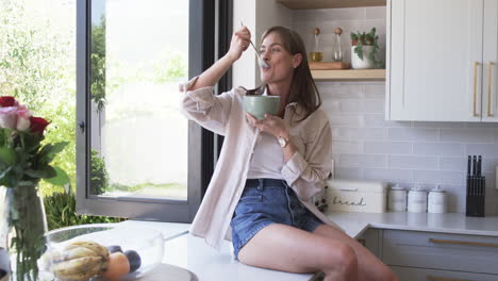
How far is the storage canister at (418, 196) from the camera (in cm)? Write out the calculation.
Opposite edges: (417, 184), (417, 212)
Actual span parallel to the image plane ≈ 17.4 cm
Span in pixels = 212 − 184 = 28 px
Focal length ≈ 660 px
Depth = focal length × actual span / span in pixels = 660 × 17.4 / 28 = 410.1 cm
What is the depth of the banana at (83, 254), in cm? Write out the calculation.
Opposite edges: (63, 255), (94, 251)
Actual span parallel to the image plane ≈ 8.9 cm
Span in pixels = √((94 − 63)² + (255 − 251)²) = 31 px
Depth = focal length × actual span / span in pixels = 660 × 8.9 / 31 = 189.5 cm
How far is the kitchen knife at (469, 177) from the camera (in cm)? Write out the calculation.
Opposite edges: (469, 155), (469, 195)
Actual span parallel to the image plane ≈ 23.5 cm
Span in pixels = 195 − 155 = 40 px
Depth = focal length × actual span / span in pixels = 660 × 23.5 / 40 = 387.8 cm
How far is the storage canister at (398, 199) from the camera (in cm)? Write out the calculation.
Opposite edges: (397, 183), (397, 211)
Actual span parallel to the image plane ≈ 17.0 cm
Span in pixels = 211 − 183 = 28 px
Depth = focal length × actual span / span in pixels = 660 × 17.0 / 28 = 400.7 cm
